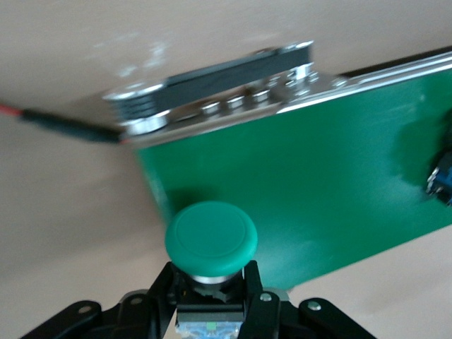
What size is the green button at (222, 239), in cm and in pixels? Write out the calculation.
Real size ≈ 4.0 cm
Edges: (165, 239), (256, 239)
Size in pixels = 256 − 165 = 91 px
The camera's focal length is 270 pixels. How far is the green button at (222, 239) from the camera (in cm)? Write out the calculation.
Depth = focal length × real size / size in pixels = 270 × 4.0 / 91 = 11.9 cm
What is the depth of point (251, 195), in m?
0.172
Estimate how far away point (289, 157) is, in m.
0.166
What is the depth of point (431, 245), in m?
0.397
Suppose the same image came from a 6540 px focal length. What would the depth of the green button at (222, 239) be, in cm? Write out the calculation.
Depth = focal length × real size / size in pixels = 6540 × 4.0 / 91 = 287.5 cm
